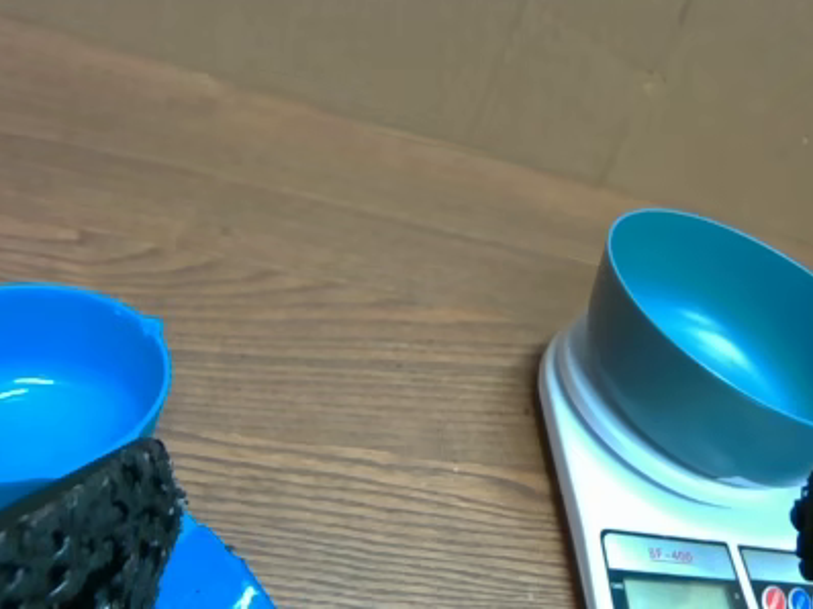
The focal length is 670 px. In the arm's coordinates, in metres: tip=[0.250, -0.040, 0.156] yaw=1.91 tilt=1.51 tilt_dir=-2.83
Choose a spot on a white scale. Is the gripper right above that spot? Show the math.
White scale: at (681, 536)
Where the gripper would land: below the image
Gap right in the image ≈ 0.144 m
Gap up in the image ≈ 0.126 m
Image right, in the arm's axes = (cos(yaw), sin(yaw)) = (cos(1.91), sin(1.91)) = (-0.333, 0.943)
Image up, in the arm's axes = (-sin(yaw), cos(yaw)) = (-0.943, -0.333)
Move = gap right · image right + gap up · image up = 0.144 · (-0.333, 0.943) + 0.126 · (-0.943, -0.333) = (-0.167, 0.094) m
New position = tip + move = (0.250, -0.040) + (-0.167, 0.094) = (0.083, 0.054) m
Length of the move = √((-0.167)² + 0.094²) = 0.192 m
Lined up (within 0.02 m)? 0.192 ≥ 0.02, so no
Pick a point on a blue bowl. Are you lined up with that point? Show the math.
Blue bowl: at (744, 362)
Where the gripper would land: below the image
Gap right in the image ≈ 0.205 m
Gap up in the image ≈ 0.246 m
Image right, in the arm's axes = (cos(yaw), sin(yaw)) = (cos(1.91), sin(1.91)) = (-0.333, 0.943)
Image up, in the arm's axes = (-sin(yaw), cos(yaw)) = (-0.943, -0.333)
Move = gap right · image right + gap up · image up = 0.205 · (-0.333, 0.943) + 0.246 · (-0.943, -0.333) = (-0.300, 0.111) m
New position = tip + move = (0.250, -0.040) + (-0.300, 0.111) = (-0.050, 0.071) m
Length of the move = √((-0.300)² + 0.111²) = 0.320 m
Lined up (within 0.02 m)? 0.320 ≥ 0.02, so no
